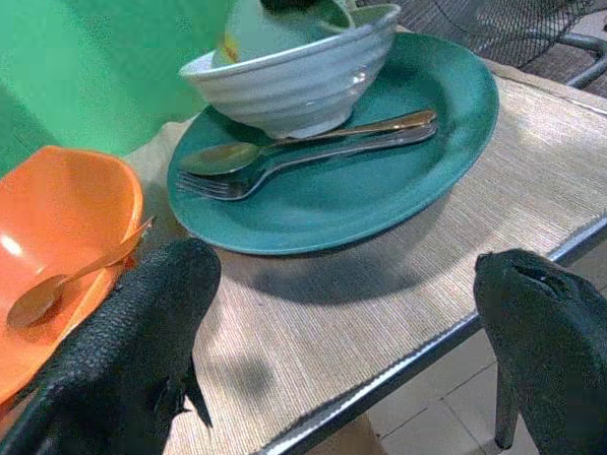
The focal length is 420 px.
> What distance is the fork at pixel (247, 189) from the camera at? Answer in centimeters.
27.2 cm
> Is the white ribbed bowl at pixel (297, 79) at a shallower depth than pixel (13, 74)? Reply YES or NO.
YES
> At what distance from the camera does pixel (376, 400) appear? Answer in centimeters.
18.8 cm
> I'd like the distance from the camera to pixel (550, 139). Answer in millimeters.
242 mm
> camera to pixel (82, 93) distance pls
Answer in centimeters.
35.8 cm
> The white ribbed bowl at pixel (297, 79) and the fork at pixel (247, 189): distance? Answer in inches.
3.2 in
